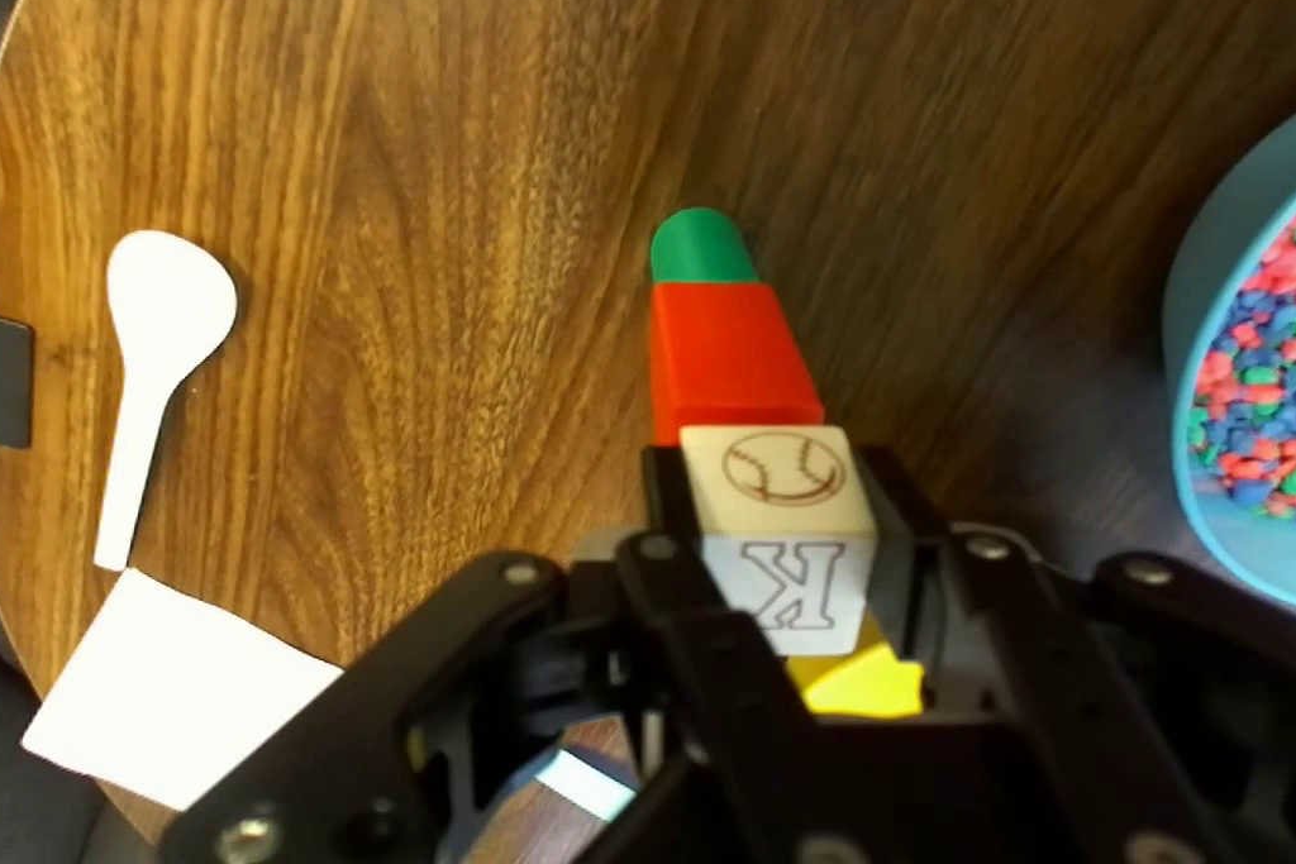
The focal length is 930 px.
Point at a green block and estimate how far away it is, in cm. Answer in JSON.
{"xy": [699, 252], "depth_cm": 25.4}
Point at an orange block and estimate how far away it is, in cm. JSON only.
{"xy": [727, 362], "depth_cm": 19.4}
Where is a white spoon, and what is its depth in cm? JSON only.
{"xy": [170, 290], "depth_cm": 28.3}
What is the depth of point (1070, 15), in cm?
25.1
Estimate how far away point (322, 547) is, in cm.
34.6
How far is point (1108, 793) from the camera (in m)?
0.075
